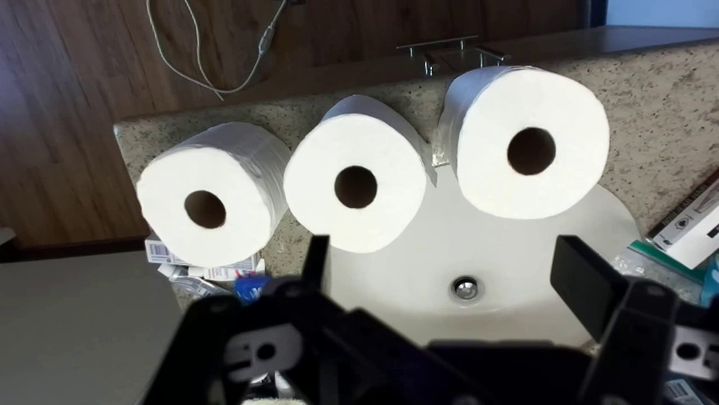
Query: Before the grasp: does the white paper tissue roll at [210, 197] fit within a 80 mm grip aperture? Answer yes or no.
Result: no
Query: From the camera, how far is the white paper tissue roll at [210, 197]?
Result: Approximately 431 mm.
